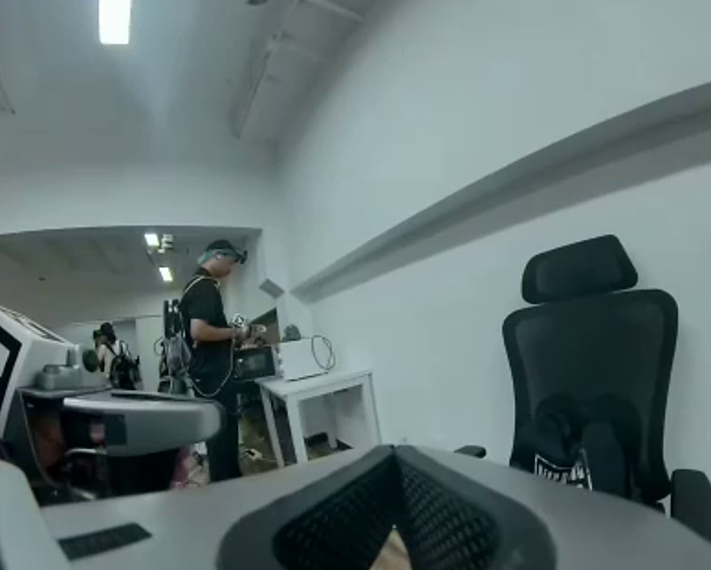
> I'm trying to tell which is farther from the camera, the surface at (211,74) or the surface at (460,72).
surface at (211,74)
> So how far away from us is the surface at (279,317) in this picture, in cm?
265.3
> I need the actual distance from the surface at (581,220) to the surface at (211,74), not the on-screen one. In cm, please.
285.3
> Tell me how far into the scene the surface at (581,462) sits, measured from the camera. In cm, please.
38.6
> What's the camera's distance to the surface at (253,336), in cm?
178.8
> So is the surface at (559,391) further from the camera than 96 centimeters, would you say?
No.
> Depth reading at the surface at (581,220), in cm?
66.5
